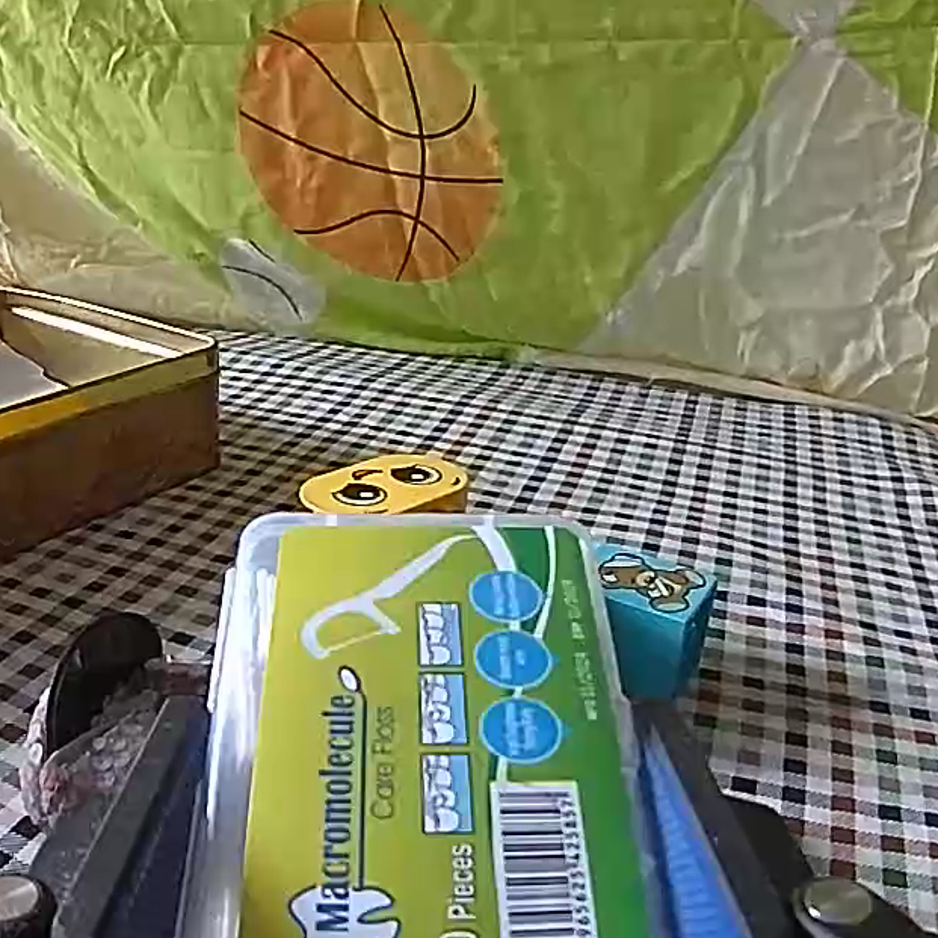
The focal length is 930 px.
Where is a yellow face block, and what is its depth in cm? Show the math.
Location: (399, 484)
Endpoints: (302, 484), (469, 484)
Size in pixels = 469 − 302 = 167 px
Physical size ≈ 5.4 cm
Distance = focal length × physical size ÷ size in pixels = 930 × 5.4 ÷ 167 = 30.1 cm
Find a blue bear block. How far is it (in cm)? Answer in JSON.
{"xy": [659, 607], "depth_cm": 23.6}
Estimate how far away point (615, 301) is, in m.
0.494
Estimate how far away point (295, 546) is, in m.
0.126
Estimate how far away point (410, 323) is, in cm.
53.7
